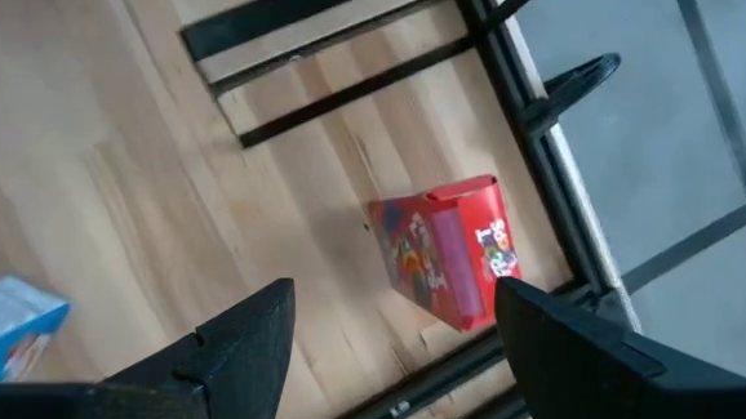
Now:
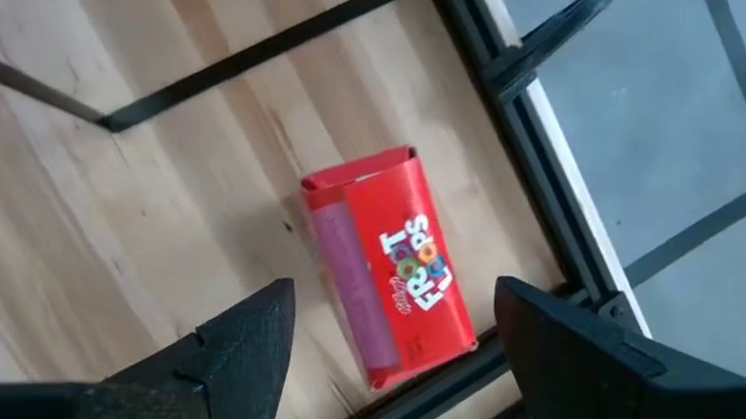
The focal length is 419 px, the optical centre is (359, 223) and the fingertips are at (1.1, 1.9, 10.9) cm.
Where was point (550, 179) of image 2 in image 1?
[566, 199]
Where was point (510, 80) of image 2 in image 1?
[539, 123]
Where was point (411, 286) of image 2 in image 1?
[492, 264]
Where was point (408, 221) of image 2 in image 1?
[492, 222]
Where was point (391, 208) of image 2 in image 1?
[482, 213]
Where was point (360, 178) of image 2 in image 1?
[465, 194]
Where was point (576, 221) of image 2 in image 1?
[584, 232]
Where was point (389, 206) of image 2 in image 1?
[481, 213]
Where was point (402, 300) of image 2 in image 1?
[487, 272]
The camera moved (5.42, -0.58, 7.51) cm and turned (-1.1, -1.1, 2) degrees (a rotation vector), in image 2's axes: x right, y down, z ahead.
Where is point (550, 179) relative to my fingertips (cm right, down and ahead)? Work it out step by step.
Same point in image 1: (566, 199)
Lens distortion: small
With the camera's turn undone = (566, 199) rotated by (1.1, 1.1, -2) degrees = (575, 183)
Shift in x = 575 - 550 = 25 px
Pixels from centre = 575 - 359 = 216 px
Depth = (focal length · move right - pixels from centre · move ahead) / shift = (419 · 5.42 - 216 · 7.51) / 25 = (2270.98 - 1622.16) / 25 = 648.82 / 25 = 26.0 cm
Right of the camera = (x - centre x) · depth / focal length = (550 - 359) · 26.0 / 419 = 11.9 cm
Down from the camera = (y - centre y) · depth / focal length = (179 - 223) · 26.0 / 419 = -2.7 cm
From the fingertips = (right, down, depth) - fingertips = (11.9, -2.7, 26.0) - (1.1, 1.9, 10.9) = (10.8, -4.6, 15.1) cm
Would the fingertips close on that exact spot? no
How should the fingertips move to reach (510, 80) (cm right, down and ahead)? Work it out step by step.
Same point in image 1: (539, 123)
Lens distortion: small
With the camera's turn undone = (539, 123) rotated by (1.1, 1.1, -2) degrees = (546, 107)
Shift in x = 546 - 510 = 36 px
Pixels from centre = 546 - 359 = 187 px
Depth = (focal length · move right - pixels from centre · move ahead) / shift = (419 · 5.42 - 187 · 7.51) / 36 = (2270.98 - 1404.37) / 36 = 866.61 / 36 = 24.1 cm
Right of the camera = (x - centre x) · depth / focal length = (510 - 359) · 24.1 / 419 = 8.7 cm
Down from the camera = (y - centre y) · depth / focal length = (80 - 223) · 24.1 / 419 = -8.2 cm
From the fingertips = (right, down, depth) - fingertips = (8.7, -8.2, 24.1) - (1.1, 1.9, 10.9) = (7.6, -10.1, 13.2) cm
Would the fingertips close on that exact spot? no
